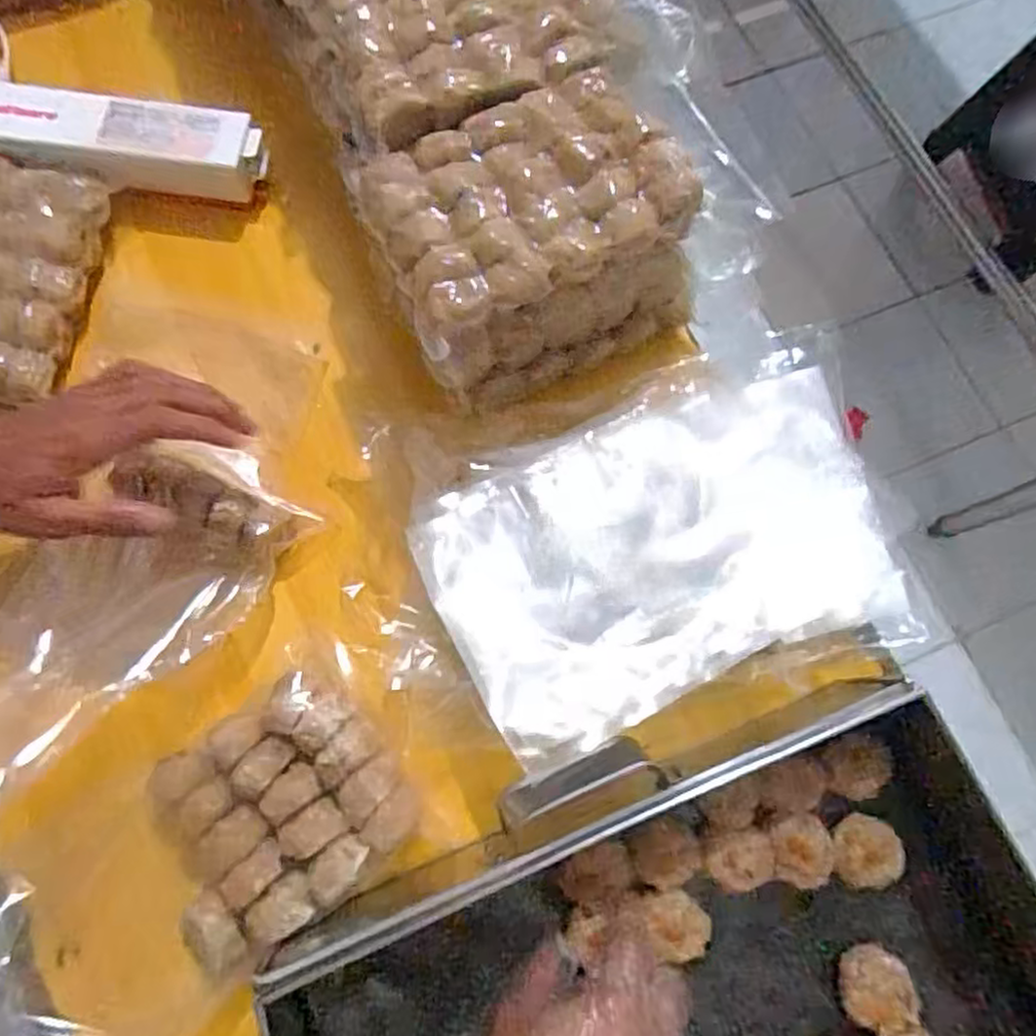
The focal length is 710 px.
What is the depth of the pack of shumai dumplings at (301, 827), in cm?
43.6
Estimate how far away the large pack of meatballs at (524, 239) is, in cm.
47.7
